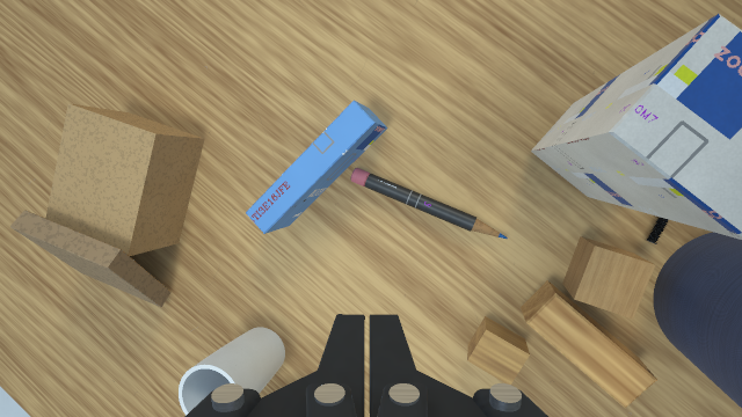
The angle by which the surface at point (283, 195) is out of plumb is 90 deg.
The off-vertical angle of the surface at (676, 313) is 1 deg.
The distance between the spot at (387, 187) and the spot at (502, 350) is 5 in.
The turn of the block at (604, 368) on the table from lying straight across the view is 40 deg.
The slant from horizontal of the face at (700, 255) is 90 deg.
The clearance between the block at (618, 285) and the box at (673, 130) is 1 in.
